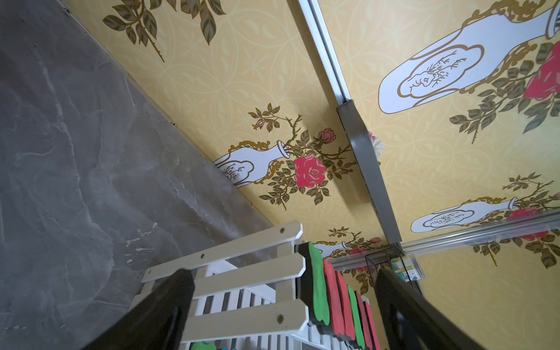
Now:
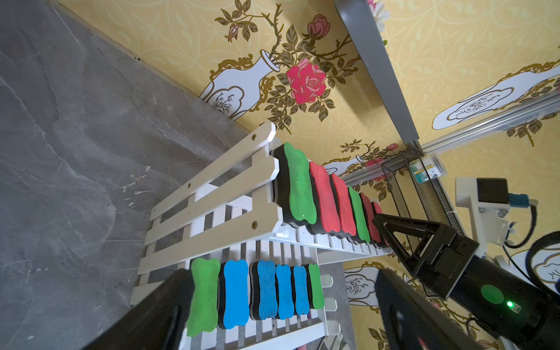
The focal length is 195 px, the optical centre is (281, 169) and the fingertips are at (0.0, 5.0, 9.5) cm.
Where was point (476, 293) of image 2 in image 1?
out of view
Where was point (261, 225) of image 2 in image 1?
[287, 321]
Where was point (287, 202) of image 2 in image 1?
[311, 301]
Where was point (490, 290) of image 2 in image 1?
out of view
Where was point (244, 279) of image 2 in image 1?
out of view
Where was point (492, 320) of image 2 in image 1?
out of view
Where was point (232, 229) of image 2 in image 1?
[254, 318]
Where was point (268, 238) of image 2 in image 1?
[288, 334]
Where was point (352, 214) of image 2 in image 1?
[351, 315]
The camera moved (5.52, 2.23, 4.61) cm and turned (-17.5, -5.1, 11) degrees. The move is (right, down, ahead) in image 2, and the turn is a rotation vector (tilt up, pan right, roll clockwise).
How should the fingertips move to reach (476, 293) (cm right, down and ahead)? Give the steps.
Match in image 1: out of view, so can't triangulate
Estimated depth ≈ 19.4 cm
Right of the camera ≈ 19.5 cm
Down from the camera ≈ 11.6 cm
Offset = (right, down, depth) − fingertips = (19.5, 11.6, 19.4) − (0.0, 5.0, 9.5) = (19.5, 6.6, 9.9) cm
Between the fingers? no
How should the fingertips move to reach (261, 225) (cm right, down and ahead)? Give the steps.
Match in image 1: (287, 321)
Lens distortion: small
Corrected for the turn = (287, 321) rotated by (17.5, 5.1, -11) degrees = (322, 238)
Parallax in x = 322 − 261 = 61 px
Pixels from centre = 322 − 281 = 41 px
Depth = (focal length × move right − pixels from centre × move ahead) / parallax = (195 × 5.52 − 41 × 4.61) / 61 = (1076.4 − 189.01) / 61 = 887.39 / 61 = 14.5 cm
Right of the camera ≈ -1.5 cm
Down from the camera ≈ 3.9 cm
Offset = (right, down, depth) − fingertips = (-1.5, 3.9, 14.5) − (0.0, 5.0, 9.5) = (-1.5, -1.1, 5.0) cm
Between the fingers? no
